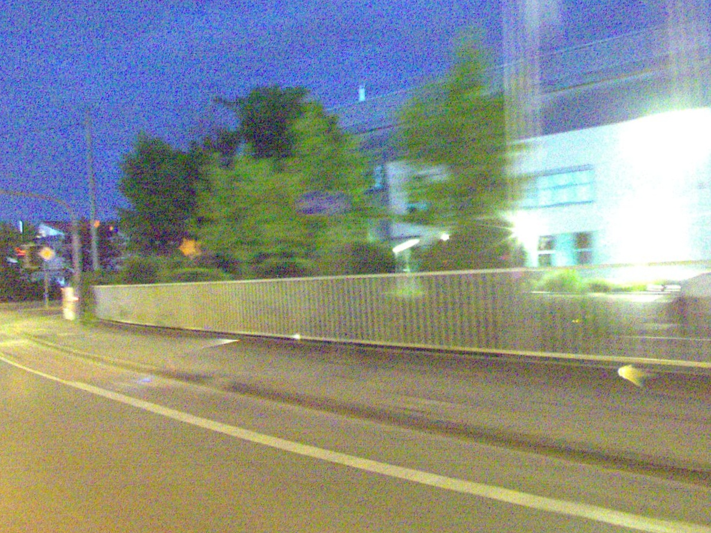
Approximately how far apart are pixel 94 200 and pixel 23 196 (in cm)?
959

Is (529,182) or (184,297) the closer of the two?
(529,182)

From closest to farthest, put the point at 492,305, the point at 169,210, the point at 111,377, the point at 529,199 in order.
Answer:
the point at 529,199, the point at 492,305, the point at 111,377, the point at 169,210

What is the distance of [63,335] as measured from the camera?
67.2 ft

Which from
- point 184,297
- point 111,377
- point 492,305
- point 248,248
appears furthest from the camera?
point 248,248

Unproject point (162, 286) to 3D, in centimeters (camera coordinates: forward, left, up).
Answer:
(1674, 542, -55)

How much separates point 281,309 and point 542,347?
5.45 metres

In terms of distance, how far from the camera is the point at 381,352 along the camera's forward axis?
10154 millimetres

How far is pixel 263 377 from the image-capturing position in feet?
31.3

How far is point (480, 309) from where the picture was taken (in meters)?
9.48

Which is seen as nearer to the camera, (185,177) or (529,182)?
(529,182)

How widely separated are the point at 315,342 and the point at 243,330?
8.43ft

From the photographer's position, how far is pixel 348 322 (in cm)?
1089

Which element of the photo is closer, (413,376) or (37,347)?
(413,376)

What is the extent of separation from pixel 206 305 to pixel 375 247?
17.1ft

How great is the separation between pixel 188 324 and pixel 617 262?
449 inches

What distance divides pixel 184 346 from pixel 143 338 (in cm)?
374

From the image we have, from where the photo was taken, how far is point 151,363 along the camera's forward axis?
1180 centimetres

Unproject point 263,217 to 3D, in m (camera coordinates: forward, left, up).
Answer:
(16.76, 2.56, 1.34)

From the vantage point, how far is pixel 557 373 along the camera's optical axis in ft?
26.0

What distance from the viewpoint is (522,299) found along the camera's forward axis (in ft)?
30.4

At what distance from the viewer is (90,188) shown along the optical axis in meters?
32.7

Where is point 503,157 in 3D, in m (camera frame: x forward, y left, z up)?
(10.67, -2.62, 1.87)
